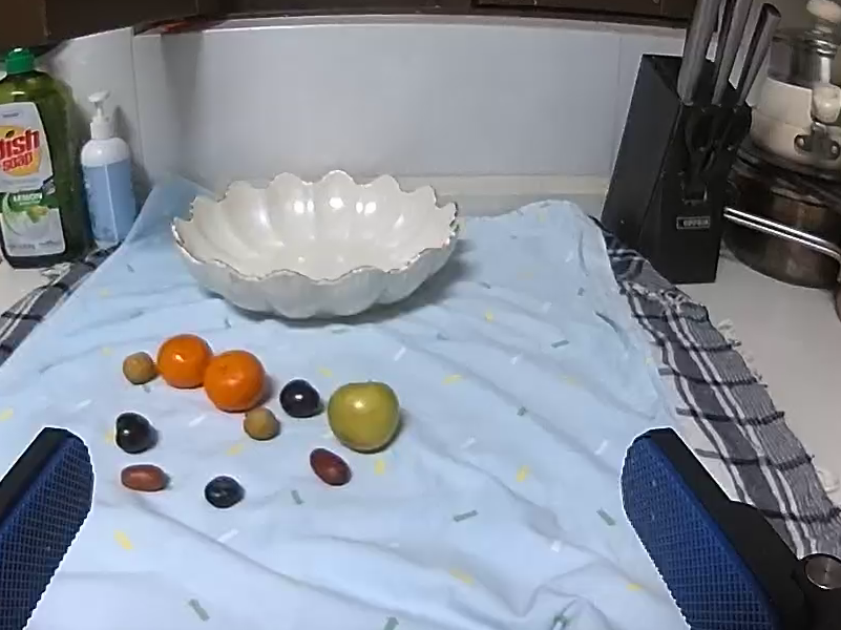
Measured horizontally, which is nearer the right border of the photo: the knife block at 666,201 or the green apple at 362,414?
1) the knife block 2) the green apple
Answer: 1) the knife block
Once the picture is rotated 180 degrees, which would have the smaller top-origin y pixel value, the green apple at 362,414 or the knife block at 666,201?
1) the knife block 2) the green apple
Answer: 2) the green apple
With the camera turned upside down around its lens axis, which side of the green apple at 362,414 would the knife block at 666,201 be on, left or right?
1) right 2) left
Answer: 2) left
If the green apple at 362,414 were picked up and set down right beside the knife block at 666,201, would it have moved mostly away from the camera or toward the camera?
1) away from the camera 2) toward the camera
Answer: 1) away from the camera
